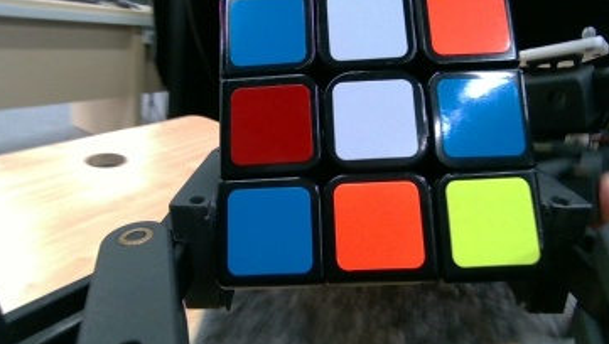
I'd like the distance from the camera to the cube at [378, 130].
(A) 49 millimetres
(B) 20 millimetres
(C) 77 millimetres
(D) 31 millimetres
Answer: C
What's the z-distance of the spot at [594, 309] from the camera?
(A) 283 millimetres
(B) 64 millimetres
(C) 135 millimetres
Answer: B
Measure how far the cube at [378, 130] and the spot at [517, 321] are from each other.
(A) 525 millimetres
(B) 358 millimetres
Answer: B
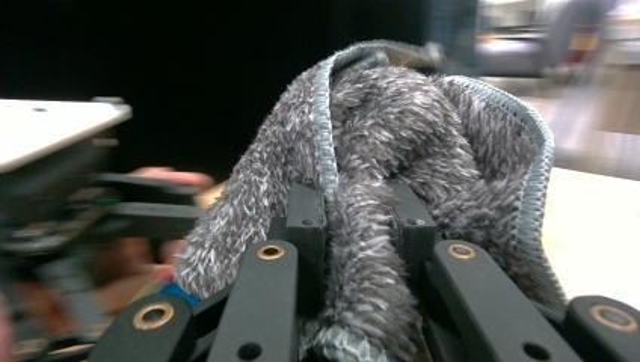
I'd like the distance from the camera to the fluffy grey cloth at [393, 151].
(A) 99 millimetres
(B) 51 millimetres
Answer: A
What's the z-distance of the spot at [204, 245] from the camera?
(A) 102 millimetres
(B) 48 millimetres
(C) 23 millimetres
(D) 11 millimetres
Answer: A
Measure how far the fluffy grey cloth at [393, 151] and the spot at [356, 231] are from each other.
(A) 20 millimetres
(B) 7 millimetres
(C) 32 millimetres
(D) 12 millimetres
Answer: C
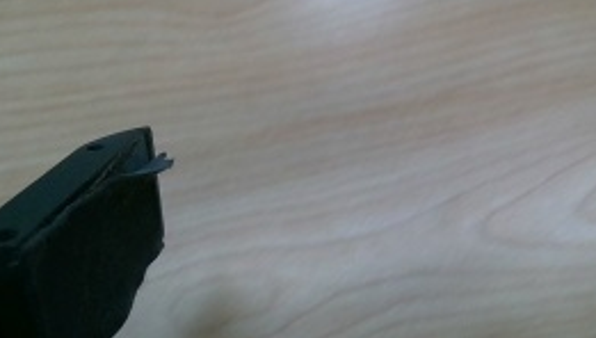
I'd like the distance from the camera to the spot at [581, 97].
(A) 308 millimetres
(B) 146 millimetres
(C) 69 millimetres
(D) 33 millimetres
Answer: B
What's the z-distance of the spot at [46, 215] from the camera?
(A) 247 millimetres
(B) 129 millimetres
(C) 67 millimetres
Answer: C
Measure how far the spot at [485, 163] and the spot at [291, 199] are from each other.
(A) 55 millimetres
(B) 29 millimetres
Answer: A
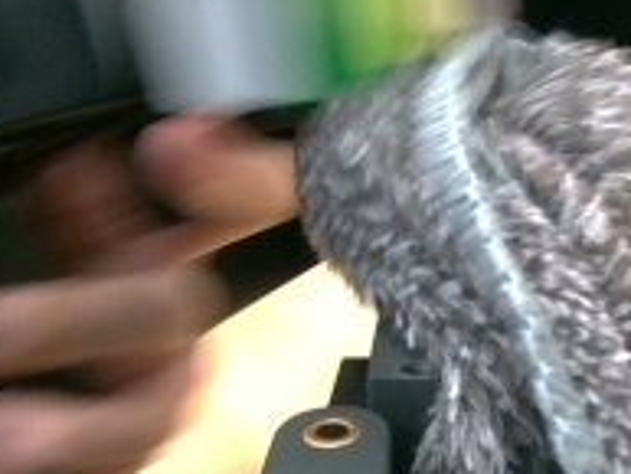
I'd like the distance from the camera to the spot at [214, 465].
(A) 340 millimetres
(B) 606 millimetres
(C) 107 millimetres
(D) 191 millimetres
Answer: A
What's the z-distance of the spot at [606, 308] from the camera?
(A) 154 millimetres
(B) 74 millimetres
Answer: B
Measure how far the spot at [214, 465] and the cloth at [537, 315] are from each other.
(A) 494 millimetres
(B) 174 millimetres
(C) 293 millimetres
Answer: C
